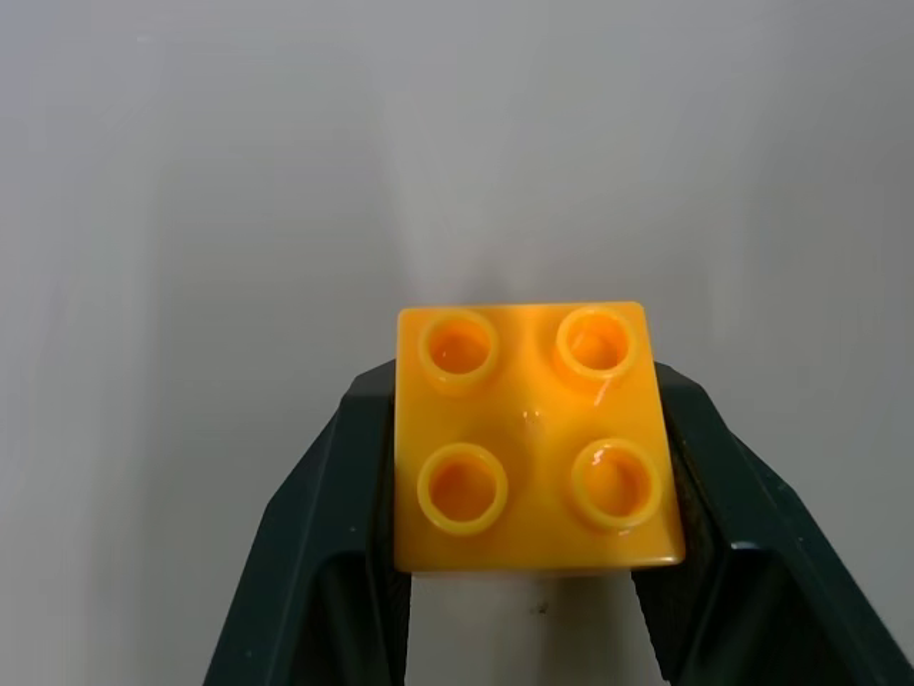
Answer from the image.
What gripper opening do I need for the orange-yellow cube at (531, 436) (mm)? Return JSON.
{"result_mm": 34}
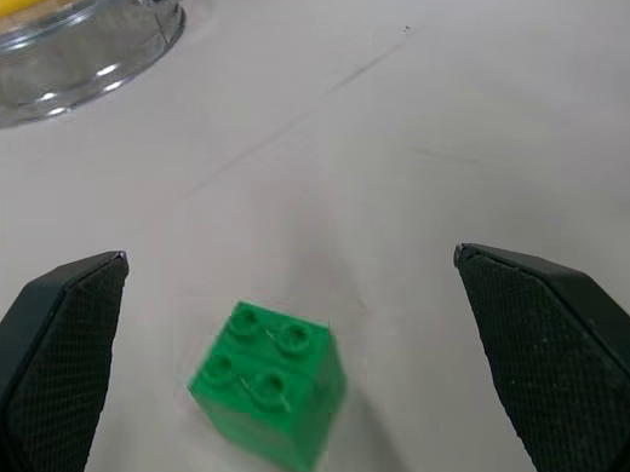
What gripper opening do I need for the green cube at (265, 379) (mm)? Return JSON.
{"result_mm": 43}
